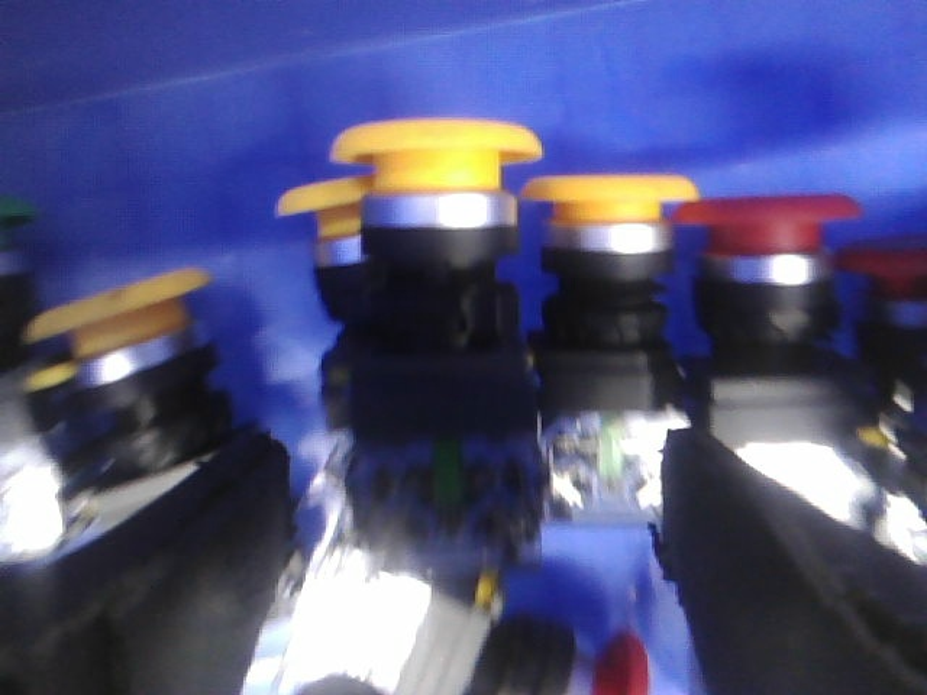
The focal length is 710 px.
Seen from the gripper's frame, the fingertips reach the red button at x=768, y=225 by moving 6.1 centimeters to the right, 3.9 centimeters up and 4.0 centimeters forward.
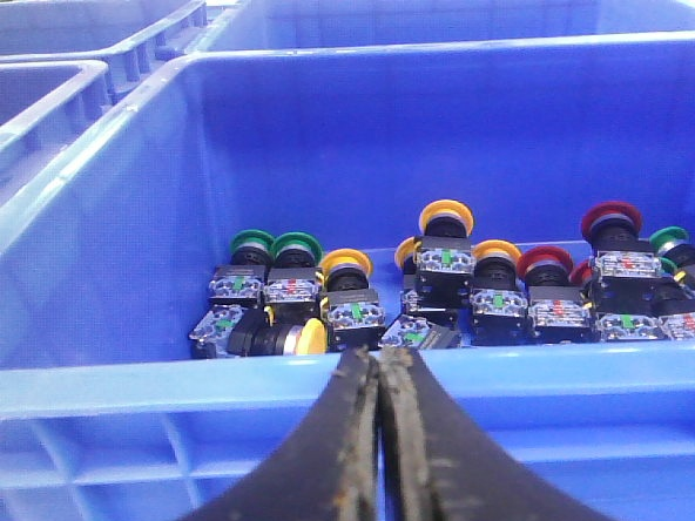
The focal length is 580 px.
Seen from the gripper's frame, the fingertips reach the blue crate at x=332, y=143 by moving 2.6 centimeters to the left, 0.4 centimeters up and 32.0 centimeters forward.
